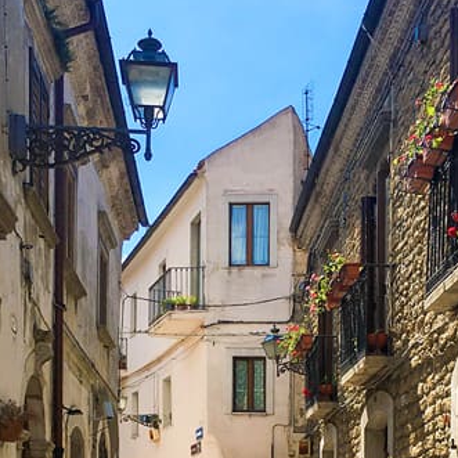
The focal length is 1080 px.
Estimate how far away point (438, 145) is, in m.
7.629
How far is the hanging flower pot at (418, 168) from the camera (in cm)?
804.7
